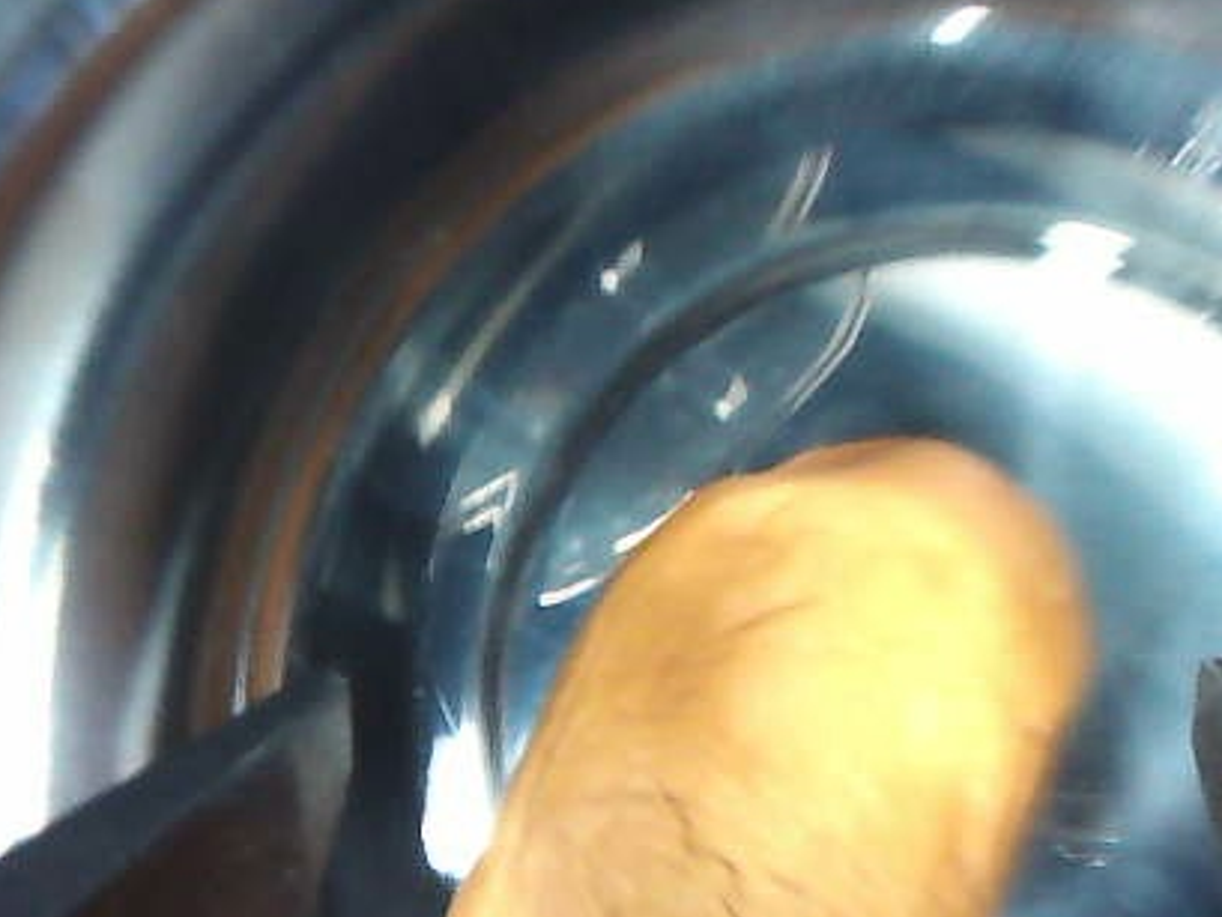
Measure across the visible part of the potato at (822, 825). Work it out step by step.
Real span ~ 4.4 cm
Edges: (544, 717), (1001, 895)
Span in pixels = sqrt((1001 - 544)**2 + (895 - 717)**2) = 490 px
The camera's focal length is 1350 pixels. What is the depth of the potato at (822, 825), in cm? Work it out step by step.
Distance = focal length * real span / span in pixels = 1350 * 4.4 / 490 = 12.1 cm
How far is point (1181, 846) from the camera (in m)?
0.185
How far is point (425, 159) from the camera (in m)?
0.164
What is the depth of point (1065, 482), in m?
0.197
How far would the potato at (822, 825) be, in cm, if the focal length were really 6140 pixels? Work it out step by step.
Distance = focal length * real span / span in pixels = 6140 * 4.4 / 490 = 55.1 cm
